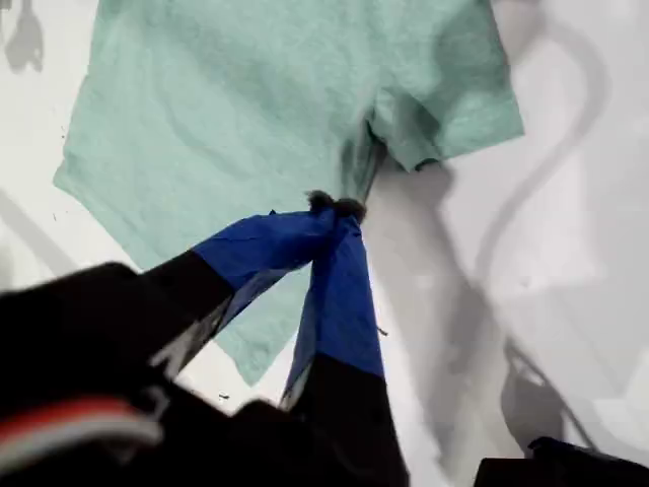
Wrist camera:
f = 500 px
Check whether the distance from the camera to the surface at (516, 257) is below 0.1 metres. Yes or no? no
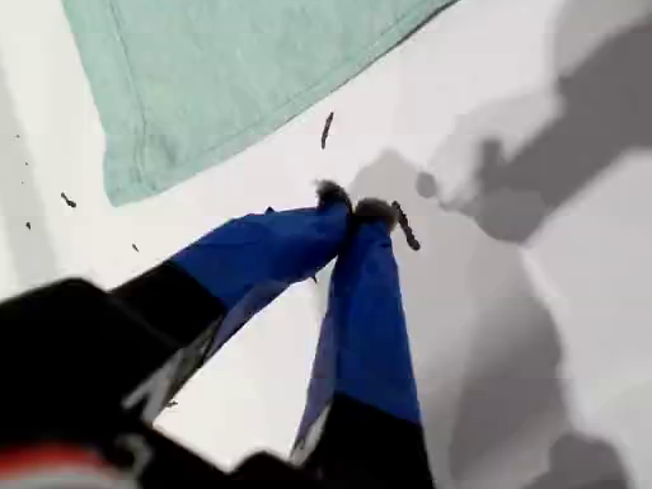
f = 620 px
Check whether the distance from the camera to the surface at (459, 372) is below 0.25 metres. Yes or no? yes
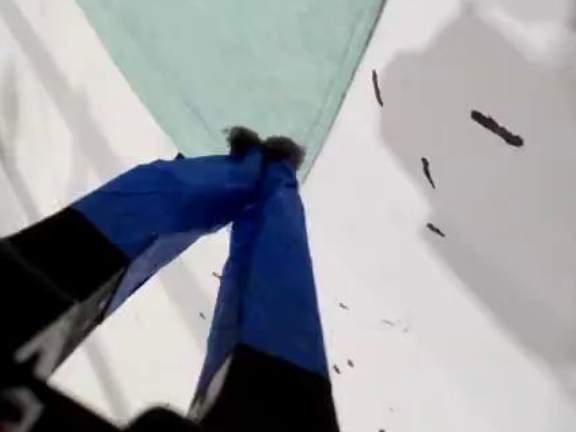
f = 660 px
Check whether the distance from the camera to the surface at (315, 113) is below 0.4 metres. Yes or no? yes
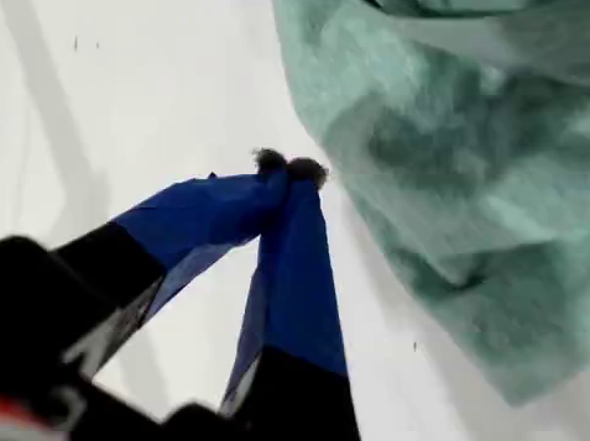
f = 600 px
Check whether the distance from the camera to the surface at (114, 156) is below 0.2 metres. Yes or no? no
